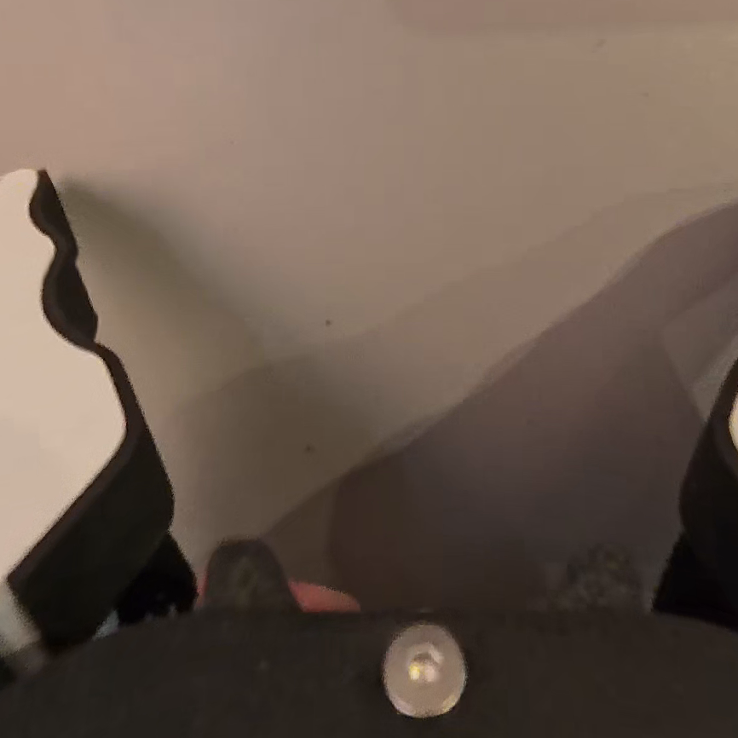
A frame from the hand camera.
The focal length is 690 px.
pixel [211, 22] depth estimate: 12.7 cm
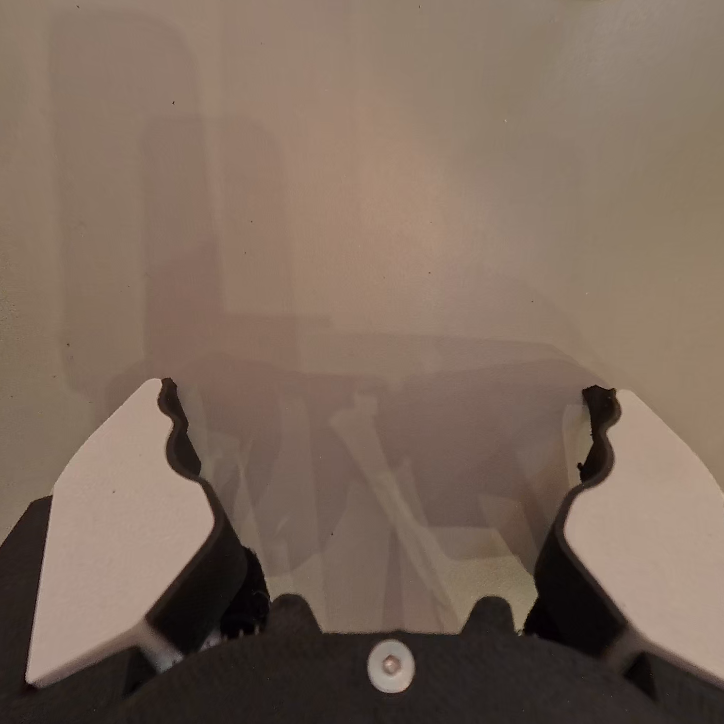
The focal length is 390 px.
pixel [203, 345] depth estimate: 14.1 cm
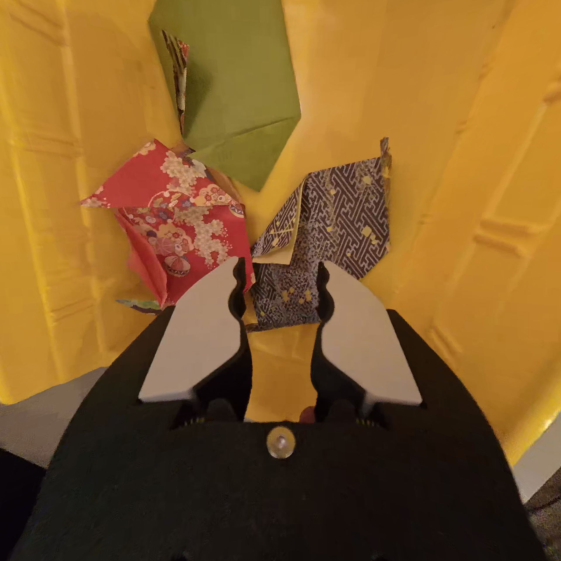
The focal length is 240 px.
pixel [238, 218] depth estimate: 15.1 cm
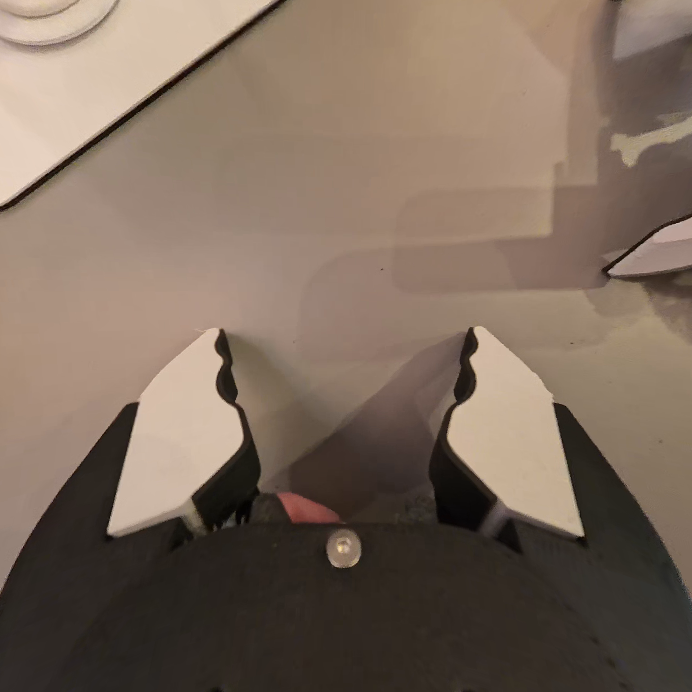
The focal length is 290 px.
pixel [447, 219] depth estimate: 14.2 cm
